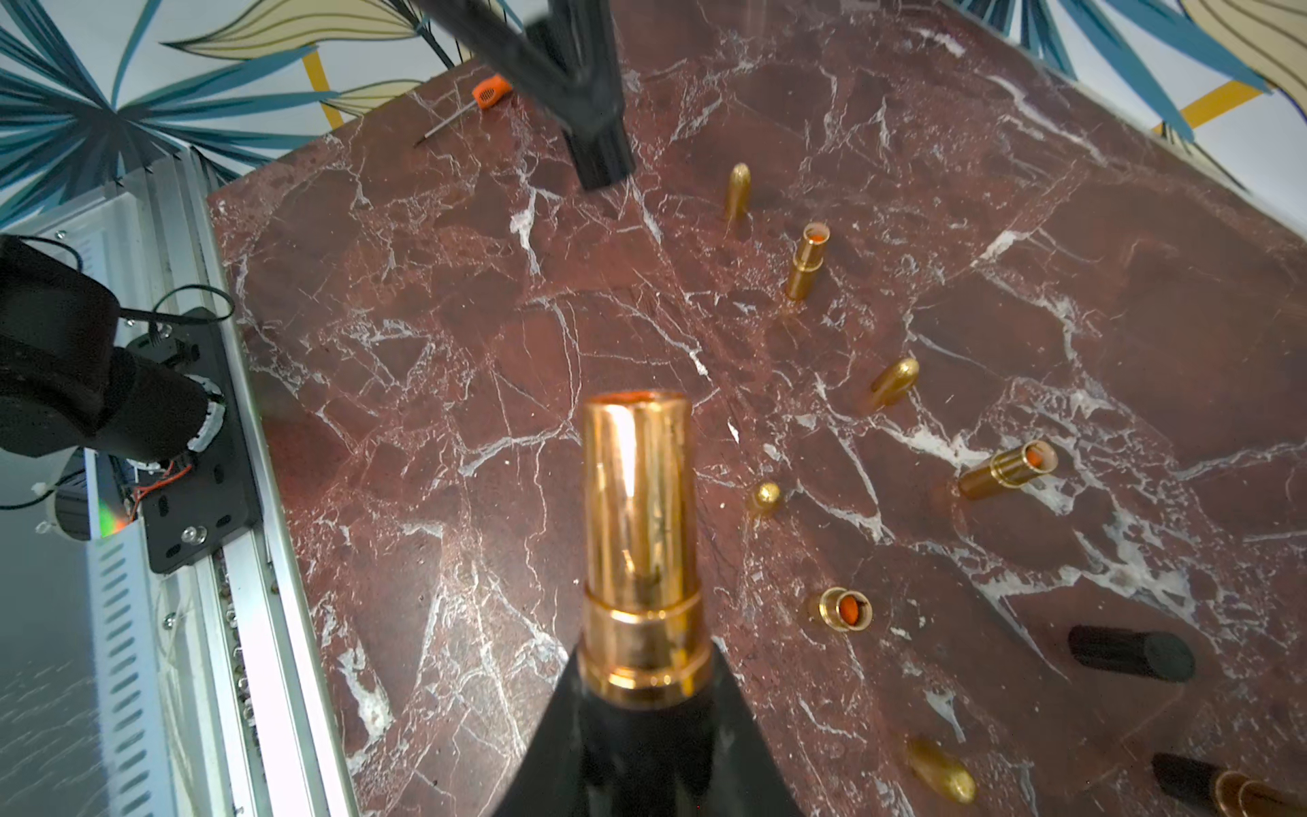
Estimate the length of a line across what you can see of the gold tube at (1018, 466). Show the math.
True size ≈ 5.5 cm
Endpoints: (958, 487), (1055, 454)
Size in the image = √((1055 - 958)² + (487 - 454)²) = 102 px
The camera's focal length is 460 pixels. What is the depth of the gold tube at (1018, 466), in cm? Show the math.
Depth = focal length · true size / size in the image = 460 · 5.5 / 102 = 24.8 cm
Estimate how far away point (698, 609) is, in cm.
6.5
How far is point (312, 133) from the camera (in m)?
0.53
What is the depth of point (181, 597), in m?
0.31
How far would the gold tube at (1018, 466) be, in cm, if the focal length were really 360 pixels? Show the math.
Depth = focal length · true size / size in the image = 360 · 5.5 / 102 = 19.4 cm
